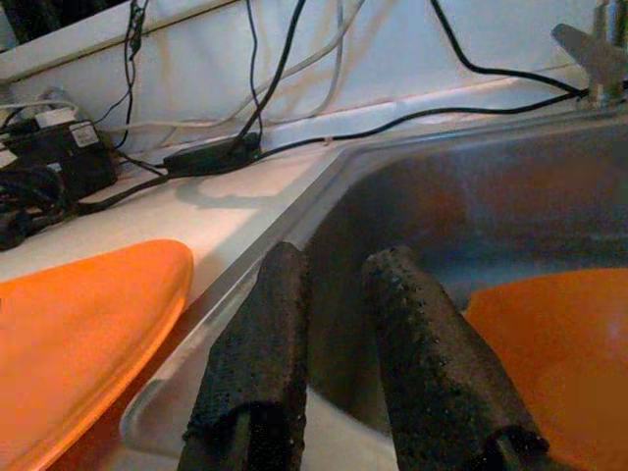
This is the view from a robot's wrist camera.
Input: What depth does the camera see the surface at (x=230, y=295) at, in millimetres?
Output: 213mm.
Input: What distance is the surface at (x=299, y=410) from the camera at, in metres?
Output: 0.064m.
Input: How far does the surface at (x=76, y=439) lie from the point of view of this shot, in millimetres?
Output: 132mm.
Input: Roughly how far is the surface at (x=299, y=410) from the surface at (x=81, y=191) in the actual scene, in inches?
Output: 25.2in.
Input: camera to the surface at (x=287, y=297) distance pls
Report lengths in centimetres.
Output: 7.5cm.
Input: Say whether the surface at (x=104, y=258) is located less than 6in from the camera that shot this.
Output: No.
